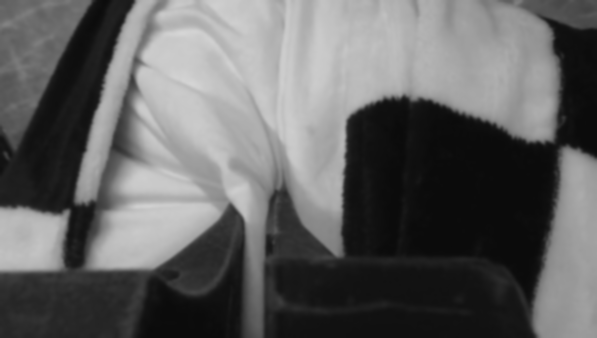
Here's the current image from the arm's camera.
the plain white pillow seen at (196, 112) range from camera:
14.2 centimetres
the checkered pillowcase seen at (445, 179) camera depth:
13.2 centimetres
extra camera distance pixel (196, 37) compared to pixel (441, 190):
2.7 centimetres
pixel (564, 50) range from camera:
15.7 centimetres
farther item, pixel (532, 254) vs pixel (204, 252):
pixel (532, 254)
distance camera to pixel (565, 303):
13.4 centimetres
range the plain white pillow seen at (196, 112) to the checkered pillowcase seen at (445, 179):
8.5 centimetres
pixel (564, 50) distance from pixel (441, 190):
8.1 centimetres
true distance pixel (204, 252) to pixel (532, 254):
10.6 centimetres
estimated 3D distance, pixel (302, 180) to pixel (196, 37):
7.2 centimetres
